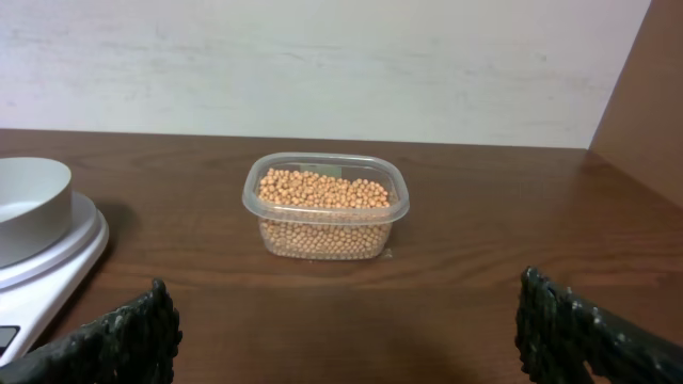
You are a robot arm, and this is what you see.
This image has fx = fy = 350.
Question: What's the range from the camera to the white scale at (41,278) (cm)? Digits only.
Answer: 27.5

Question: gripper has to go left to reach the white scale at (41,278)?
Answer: Yep

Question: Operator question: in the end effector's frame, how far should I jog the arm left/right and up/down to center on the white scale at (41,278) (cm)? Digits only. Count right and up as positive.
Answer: [-24.0, -10.8]

